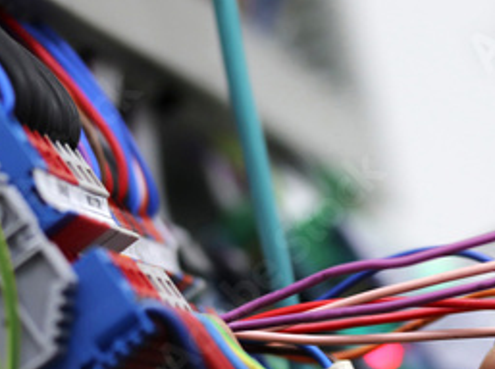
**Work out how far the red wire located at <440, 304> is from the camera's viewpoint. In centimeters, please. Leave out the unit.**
23.4

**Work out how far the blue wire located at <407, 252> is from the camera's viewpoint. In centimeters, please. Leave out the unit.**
23.2

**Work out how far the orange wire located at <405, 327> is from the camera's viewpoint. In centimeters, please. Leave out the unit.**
24.7

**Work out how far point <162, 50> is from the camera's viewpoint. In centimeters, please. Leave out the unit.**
33.4

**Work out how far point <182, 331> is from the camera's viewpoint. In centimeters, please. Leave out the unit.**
19.1

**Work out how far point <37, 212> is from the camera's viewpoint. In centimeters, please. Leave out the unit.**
19.8

